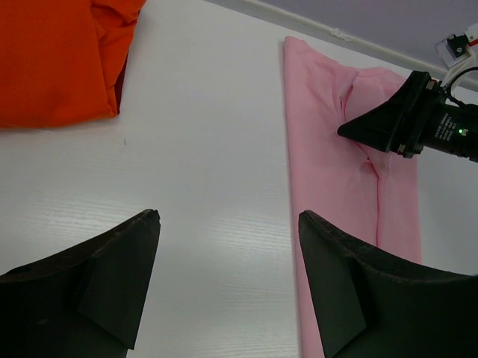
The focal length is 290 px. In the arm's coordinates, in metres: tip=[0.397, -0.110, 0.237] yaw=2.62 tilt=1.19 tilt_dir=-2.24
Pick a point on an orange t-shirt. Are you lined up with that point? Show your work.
Orange t-shirt: at (63, 48)
Spot straight below the gripper: (176, 244)
Error right in the image ~ -0.134 m
Error up in the image ~ 0.195 m
Image right, in the arm's axes = (cos(yaw), sin(yaw)) = (cos(2.62), sin(2.62)) = (-0.867, 0.498)
Image up, in the arm's axes = (-sin(yaw), cos(yaw)) = (-0.498, -0.867)
Move = error right * image right + error up * image up = -0.134 * (-0.867, 0.498) + 0.195 * (-0.498, -0.867) = (0.019, -0.236) m
Goal = tip + move = (0.397, -0.110) + (0.019, -0.236) = (0.416, -0.346) m
Distance to move = sqrt(0.019**2 + (-0.236)**2) = 0.237 m
Lined up (within 0.02 m)? 0.237 >= 0.02, so no
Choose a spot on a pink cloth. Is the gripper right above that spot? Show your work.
Pink cloth: at (362, 188)
Spot straight below the gripper: (176, 244)
Error right in the image ~ 0.279 m
Error up in the image ~ 0.088 m
Image right, in the arm's axes = (cos(yaw), sin(yaw)) = (cos(2.62), sin(2.62)) = (-0.867, 0.498)
Image up, in the arm's axes = (-sin(yaw), cos(yaw)) = (-0.498, -0.867)
Move = error right * image right + error up * image up = 0.279 * (-0.867, 0.498) + 0.088 * (-0.498, -0.867) = (-0.286, 0.063) m
Goal = tip + move = (0.397, -0.110) + (-0.286, 0.063) = (0.111, -0.047) m
Distance to move = sqrt((-0.286)**2 + 0.063**2) = 0.293 m
Lined up (within 0.02 m)? 0.293 >= 0.02, so no
